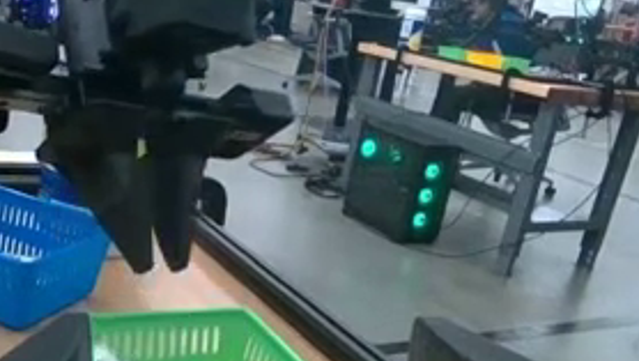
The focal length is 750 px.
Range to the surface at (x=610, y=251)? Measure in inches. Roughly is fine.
About 143 inches

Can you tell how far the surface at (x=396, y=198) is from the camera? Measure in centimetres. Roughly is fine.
About 321 centimetres

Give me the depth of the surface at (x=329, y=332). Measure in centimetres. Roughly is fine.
About 58 centimetres

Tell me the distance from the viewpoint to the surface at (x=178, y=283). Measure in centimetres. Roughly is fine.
About 62 centimetres

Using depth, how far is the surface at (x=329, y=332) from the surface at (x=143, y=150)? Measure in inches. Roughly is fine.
About 11 inches

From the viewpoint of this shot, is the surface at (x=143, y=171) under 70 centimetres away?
Yes

